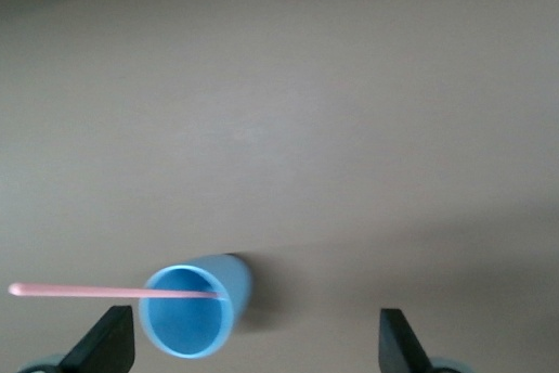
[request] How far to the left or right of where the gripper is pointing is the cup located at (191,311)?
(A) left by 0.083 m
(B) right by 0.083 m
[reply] A
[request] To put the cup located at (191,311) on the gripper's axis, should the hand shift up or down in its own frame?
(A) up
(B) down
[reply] B
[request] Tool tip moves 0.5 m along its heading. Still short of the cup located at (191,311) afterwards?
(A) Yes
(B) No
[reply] B
